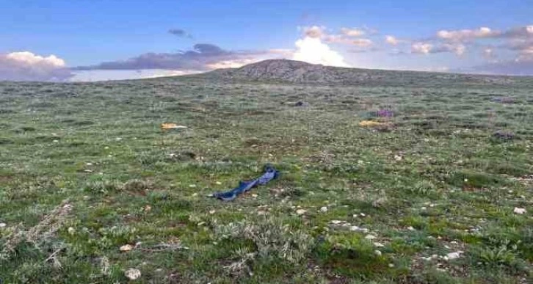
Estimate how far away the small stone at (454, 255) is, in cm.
833.6
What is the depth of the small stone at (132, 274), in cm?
759.8
